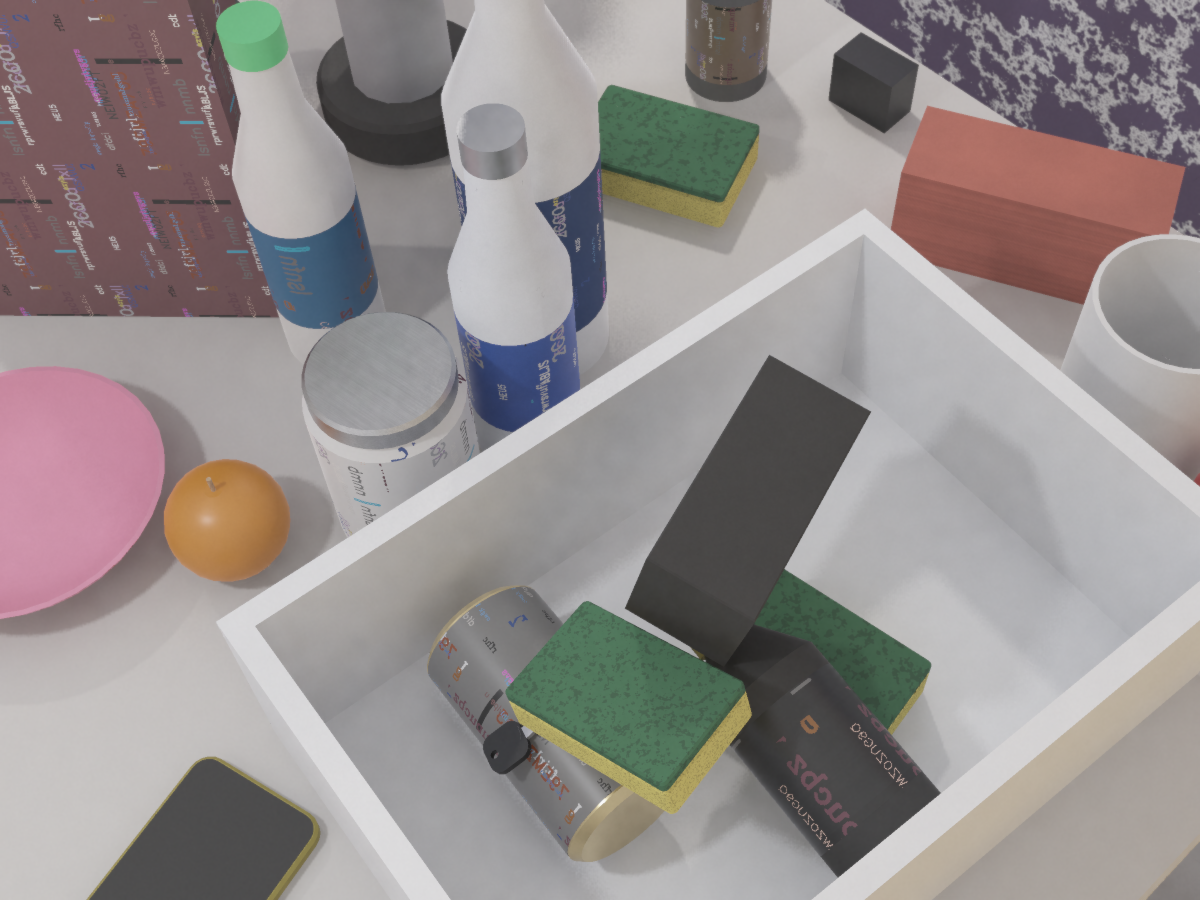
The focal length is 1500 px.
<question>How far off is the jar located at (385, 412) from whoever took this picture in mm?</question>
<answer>701 mm.</answer>
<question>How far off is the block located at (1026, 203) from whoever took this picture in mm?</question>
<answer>834 mm.</answer>
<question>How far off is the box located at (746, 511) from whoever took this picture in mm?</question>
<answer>631 mm.</answer>
